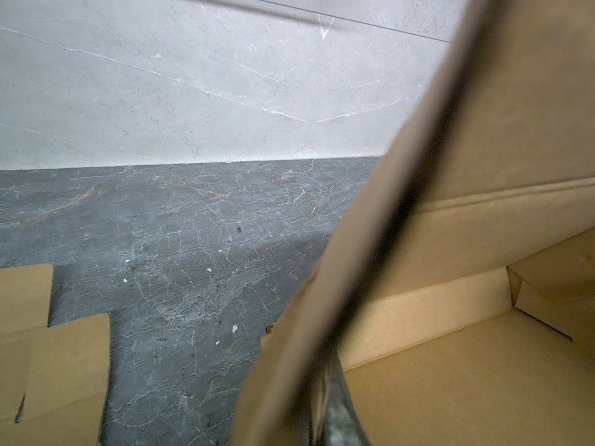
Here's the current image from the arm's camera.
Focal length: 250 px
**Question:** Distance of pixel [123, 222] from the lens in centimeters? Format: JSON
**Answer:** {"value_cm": 30.4}

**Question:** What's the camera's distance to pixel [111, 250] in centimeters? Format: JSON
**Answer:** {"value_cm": 27.3}

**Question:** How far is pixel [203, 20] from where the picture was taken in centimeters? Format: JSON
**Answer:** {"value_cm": 34.9}

